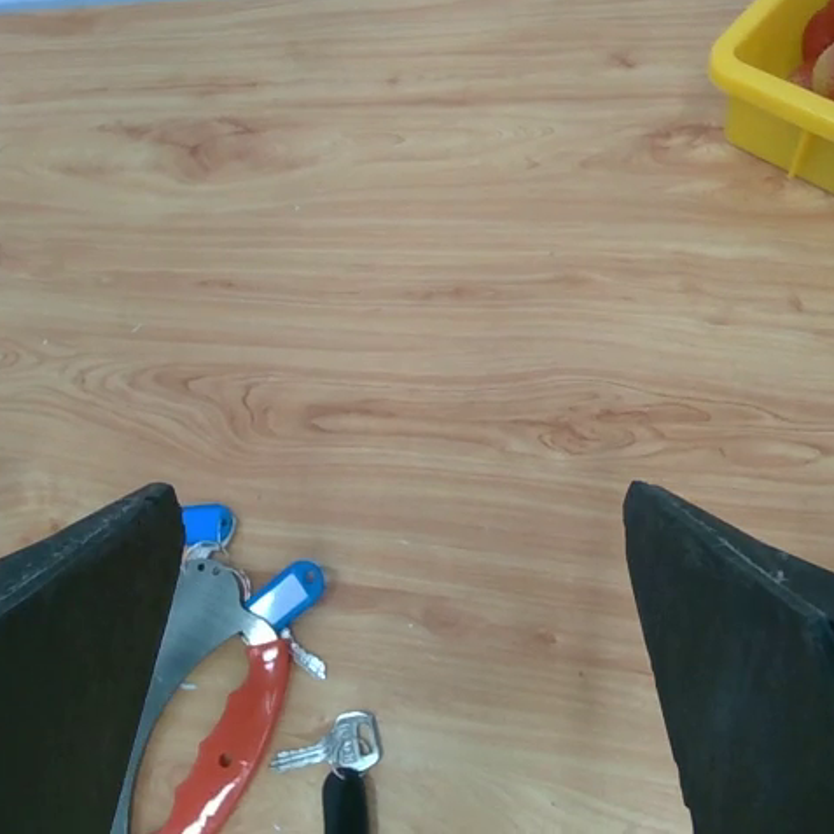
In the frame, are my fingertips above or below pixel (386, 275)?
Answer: below
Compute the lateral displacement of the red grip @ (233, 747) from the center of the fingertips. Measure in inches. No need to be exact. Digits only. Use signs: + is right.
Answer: -3
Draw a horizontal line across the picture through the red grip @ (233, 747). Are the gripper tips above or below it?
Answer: above
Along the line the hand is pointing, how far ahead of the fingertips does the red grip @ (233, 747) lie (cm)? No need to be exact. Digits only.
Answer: 2
